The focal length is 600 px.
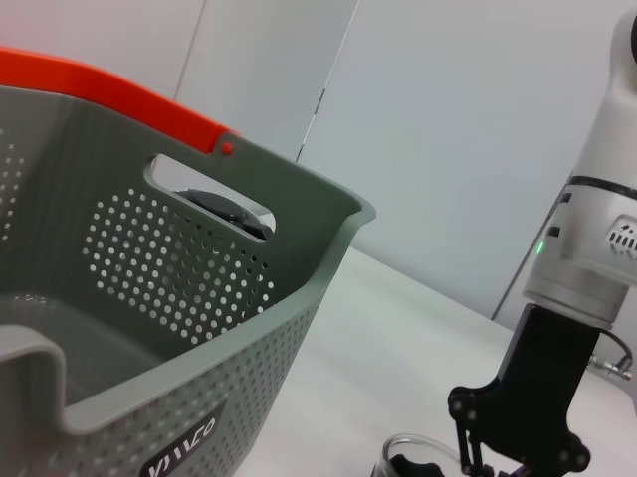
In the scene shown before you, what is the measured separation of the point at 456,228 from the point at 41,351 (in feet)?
2.628

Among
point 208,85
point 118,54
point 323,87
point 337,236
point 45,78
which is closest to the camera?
point 337,236

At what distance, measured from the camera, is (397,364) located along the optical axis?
0.631 metres

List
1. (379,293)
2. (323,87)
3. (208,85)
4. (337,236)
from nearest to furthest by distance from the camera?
(337,236), (208,85), (379,293), (323,87)

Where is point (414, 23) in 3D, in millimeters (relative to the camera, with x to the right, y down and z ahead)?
(141, -304, 844)

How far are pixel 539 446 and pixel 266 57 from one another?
0.536 metres

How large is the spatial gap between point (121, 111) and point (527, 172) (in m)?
0.578

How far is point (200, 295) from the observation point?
45.3 centimetres

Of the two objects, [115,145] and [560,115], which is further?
[560,115]

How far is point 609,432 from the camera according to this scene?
67.9 centimetres

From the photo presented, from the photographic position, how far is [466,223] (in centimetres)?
87.9

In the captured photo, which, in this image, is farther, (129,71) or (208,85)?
(208,85)

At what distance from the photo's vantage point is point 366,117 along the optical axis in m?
0.904

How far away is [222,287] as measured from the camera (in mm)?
445

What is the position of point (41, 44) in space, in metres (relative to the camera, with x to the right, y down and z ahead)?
(-0.198, -0.146, 0.449)

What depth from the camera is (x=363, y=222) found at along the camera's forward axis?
338 mm

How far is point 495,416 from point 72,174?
345 mm

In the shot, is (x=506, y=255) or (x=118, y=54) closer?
(x=118, y=54)

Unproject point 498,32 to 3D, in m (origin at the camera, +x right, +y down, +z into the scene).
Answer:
(0.245, -0.278, 0.808)

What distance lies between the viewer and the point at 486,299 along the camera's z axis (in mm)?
891

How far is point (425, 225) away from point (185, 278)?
1.711ft

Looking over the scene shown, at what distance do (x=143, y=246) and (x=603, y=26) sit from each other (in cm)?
64.1

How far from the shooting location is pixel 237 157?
0.429 metres
